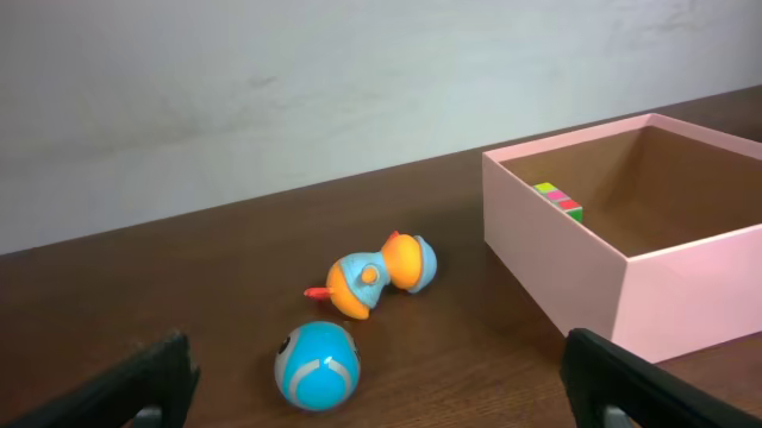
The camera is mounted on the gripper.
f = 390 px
As seen from the camera, a string stretched from the blue ball toy at pixel <318, 357> to the gripper would run in which direction, right or left? Answer: right
Which side of the blue ball toy at pixel <318, 357> is its near side to the gripper, right or left, as the camera sees it? Answer: right
